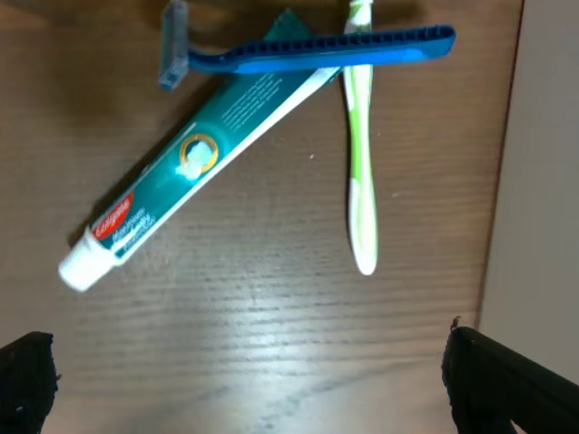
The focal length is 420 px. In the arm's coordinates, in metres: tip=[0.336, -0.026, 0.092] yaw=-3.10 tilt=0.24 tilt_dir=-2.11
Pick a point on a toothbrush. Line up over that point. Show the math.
Toothbrush: at (361, 217)
Where the gripper would land: (209, 219)
Offset right in the picture ≈ 0.072 m
Offset up in the picture ≈ 0.001 m
Picture right, in the arm's axes = (cos(yaw), sin(yaw)) = (cos(-3.10), sin(-3.10)) = (-0.999, -0.042)
Picture up, in the arm's axes = (-sin(yaw), cos(yaw)) = (0.042, -0.999)
Move = offset right * picture right + offset up * picture up = 0.072 * (-0.999, -0.042) + 0.001 * (0.042, -0.999) = (-0.072, -0.004) m
Goal = tip + move = (0.336, -0.026) + (-0.072, -0.004) = (0.264, -0.030) m
Length of the move = sqrt((-0.072)^2 + (-0.004)^2) = 0.072 m
Already lined up (within 0.02 m)? 0.072 >= 0.02, so no
